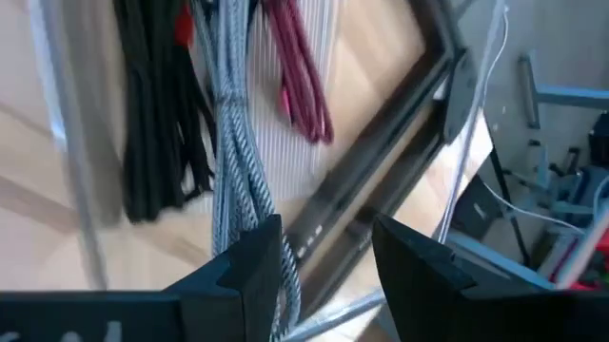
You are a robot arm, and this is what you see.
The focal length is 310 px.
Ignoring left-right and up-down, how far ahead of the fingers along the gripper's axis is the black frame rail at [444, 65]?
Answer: 18.0 centimeters
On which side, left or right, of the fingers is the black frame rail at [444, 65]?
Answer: right
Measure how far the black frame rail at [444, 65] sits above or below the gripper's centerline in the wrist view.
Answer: up 5.0 centimeters
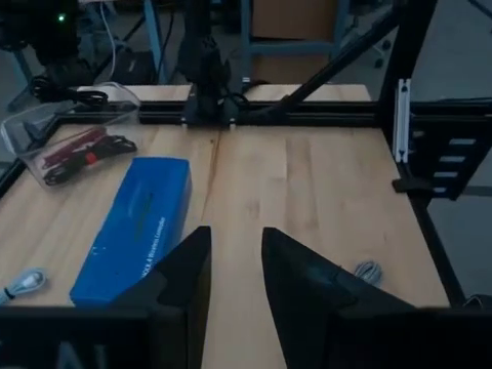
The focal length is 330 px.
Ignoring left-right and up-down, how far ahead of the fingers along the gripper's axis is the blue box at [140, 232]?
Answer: 16.8 centimeters
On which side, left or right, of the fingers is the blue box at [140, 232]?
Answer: left
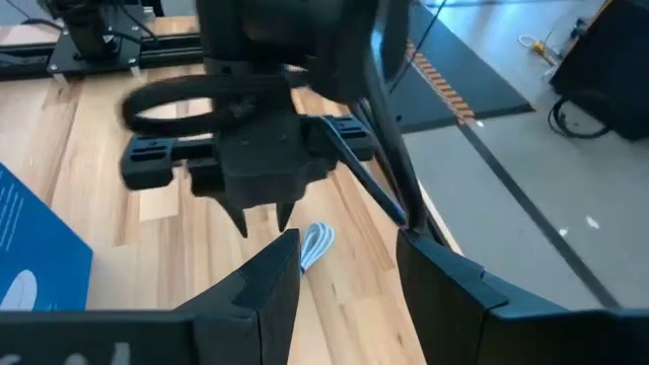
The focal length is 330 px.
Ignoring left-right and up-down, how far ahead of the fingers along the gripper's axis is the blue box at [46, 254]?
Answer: 12.8 centimeters
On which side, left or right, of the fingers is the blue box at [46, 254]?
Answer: left
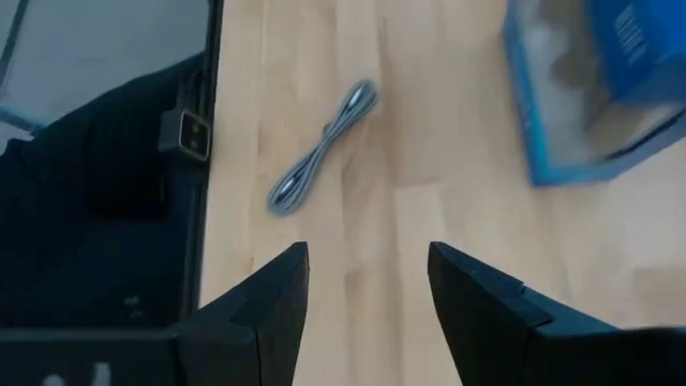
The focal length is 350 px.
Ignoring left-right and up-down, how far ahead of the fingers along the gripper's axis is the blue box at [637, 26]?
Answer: 7.1 centimeters
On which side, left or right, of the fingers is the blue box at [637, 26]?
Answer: right
